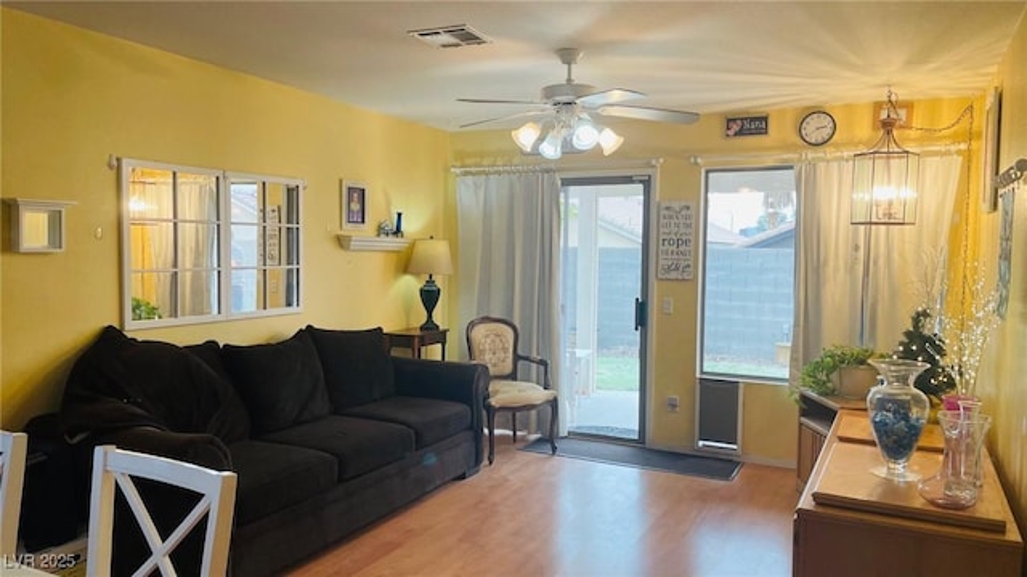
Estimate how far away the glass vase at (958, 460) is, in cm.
232.8
